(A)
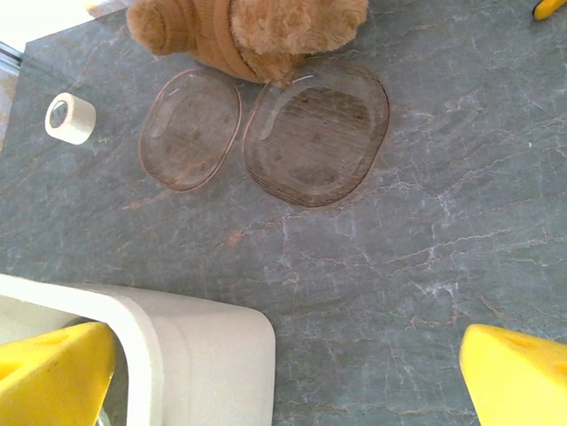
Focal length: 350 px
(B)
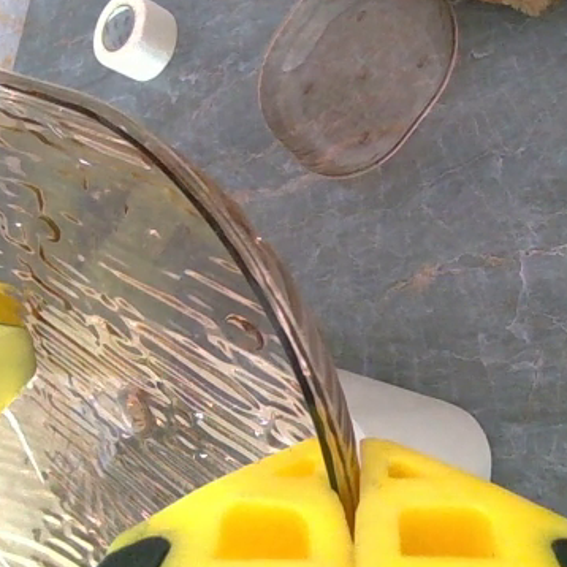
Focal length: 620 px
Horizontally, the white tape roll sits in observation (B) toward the left.
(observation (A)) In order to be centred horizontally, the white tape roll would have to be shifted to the right.
